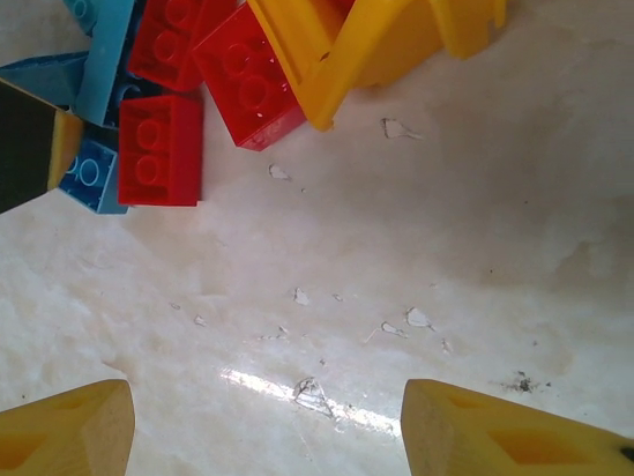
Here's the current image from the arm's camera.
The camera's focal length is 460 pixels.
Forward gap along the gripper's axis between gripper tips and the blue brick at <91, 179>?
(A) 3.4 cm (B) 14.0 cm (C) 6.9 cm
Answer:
(B) 14.0 cm
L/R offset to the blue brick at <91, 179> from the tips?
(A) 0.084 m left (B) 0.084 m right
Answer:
(A) 0.084 m left
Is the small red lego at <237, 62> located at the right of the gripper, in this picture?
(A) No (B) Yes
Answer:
(A) No
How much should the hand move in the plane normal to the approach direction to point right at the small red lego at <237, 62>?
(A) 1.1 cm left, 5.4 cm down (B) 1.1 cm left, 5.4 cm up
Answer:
(B) 1.1 cm left, 5.4 cm up
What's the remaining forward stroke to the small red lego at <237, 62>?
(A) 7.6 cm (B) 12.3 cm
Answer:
(B) 12.3 cm
